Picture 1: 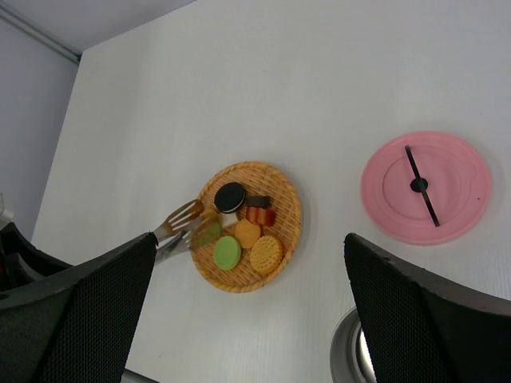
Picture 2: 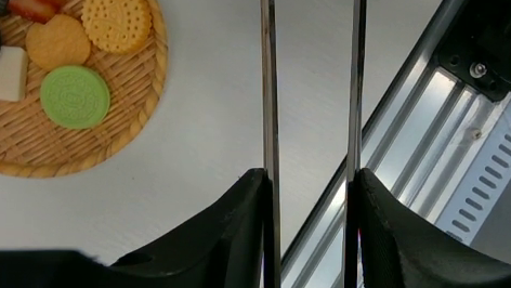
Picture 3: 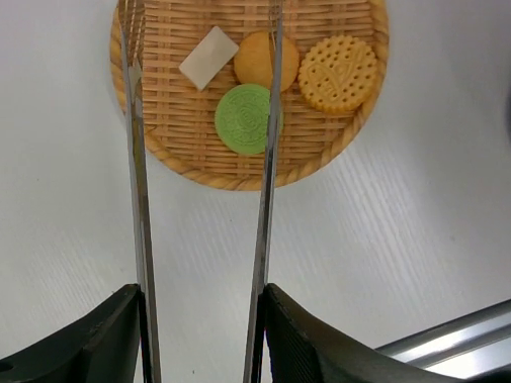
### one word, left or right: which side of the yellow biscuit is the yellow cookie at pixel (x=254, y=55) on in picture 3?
left

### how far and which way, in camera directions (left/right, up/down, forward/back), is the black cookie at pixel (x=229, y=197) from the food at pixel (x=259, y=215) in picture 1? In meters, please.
left 0.041 / up 0.023 / forward 0.031

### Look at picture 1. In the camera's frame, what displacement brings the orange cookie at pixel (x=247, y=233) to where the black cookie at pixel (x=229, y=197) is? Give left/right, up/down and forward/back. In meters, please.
left 0.025 / up 0.048 / forward 0.012

